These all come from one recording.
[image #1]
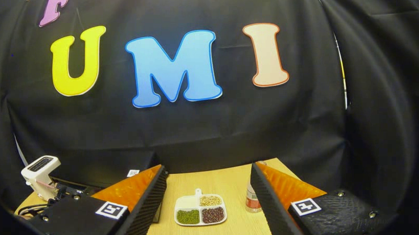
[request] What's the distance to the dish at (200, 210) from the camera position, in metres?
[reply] 0.454 m
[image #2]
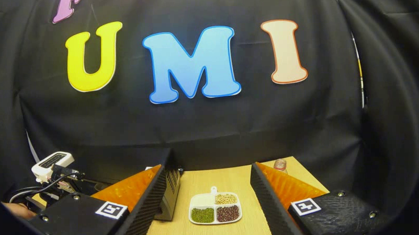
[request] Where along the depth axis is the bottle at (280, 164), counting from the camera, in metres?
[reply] 0.378 m
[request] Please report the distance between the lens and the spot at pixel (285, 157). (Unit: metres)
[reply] 0.695 m
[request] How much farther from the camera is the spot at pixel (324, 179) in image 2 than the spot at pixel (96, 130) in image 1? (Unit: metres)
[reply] 0.106 m
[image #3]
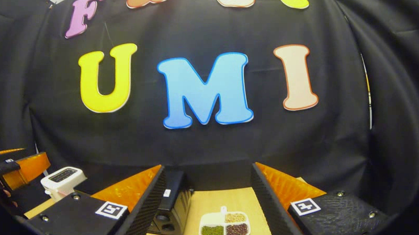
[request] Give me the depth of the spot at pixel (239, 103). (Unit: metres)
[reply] 0.590 m
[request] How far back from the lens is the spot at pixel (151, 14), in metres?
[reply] 0.538 m
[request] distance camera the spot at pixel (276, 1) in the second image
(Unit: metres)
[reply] 0.487 m
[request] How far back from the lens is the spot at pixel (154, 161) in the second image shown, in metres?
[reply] 0.467 m
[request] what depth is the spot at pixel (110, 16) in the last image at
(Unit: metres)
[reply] 0.534 m
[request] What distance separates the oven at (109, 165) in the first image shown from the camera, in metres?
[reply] 0.438 m
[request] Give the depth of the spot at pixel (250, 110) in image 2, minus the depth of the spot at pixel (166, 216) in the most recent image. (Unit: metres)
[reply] 0.257 m
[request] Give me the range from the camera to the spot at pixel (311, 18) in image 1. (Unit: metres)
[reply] 0.533 m
